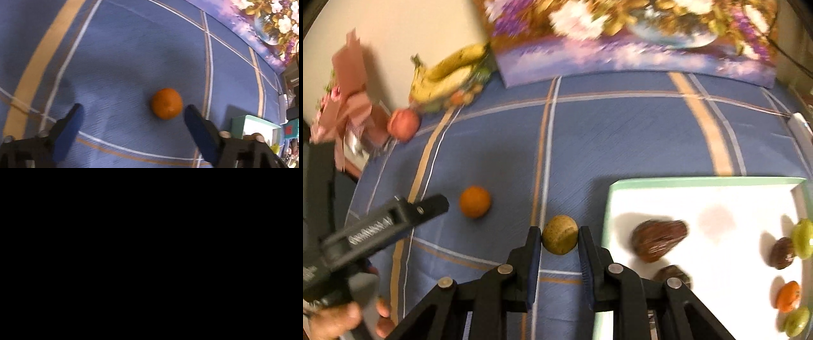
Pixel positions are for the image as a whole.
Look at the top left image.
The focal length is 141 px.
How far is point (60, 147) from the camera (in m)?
0.063
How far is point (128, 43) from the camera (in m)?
0.179
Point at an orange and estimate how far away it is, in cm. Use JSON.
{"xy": [167, 103], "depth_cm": 13.8}
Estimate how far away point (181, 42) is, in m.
0.209
